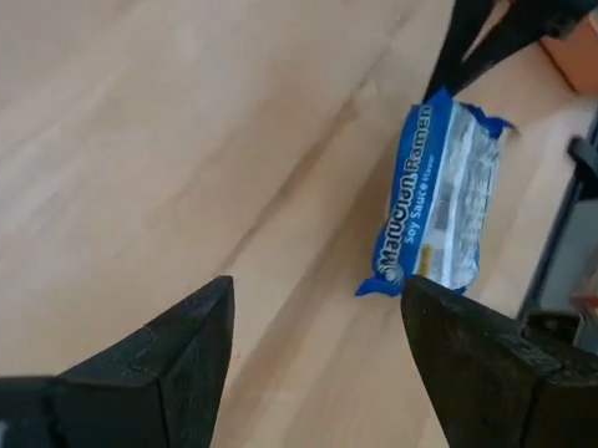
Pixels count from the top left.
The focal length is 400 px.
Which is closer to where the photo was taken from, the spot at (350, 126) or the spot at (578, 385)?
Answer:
The spot at (578, 385).
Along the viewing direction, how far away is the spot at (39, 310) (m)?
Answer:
0.193 m.
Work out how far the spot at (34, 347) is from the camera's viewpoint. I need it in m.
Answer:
0.190 m.
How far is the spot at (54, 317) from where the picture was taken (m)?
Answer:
0.196 m.
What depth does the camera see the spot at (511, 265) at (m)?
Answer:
0.357 m.
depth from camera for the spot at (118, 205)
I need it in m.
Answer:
0.219 m.
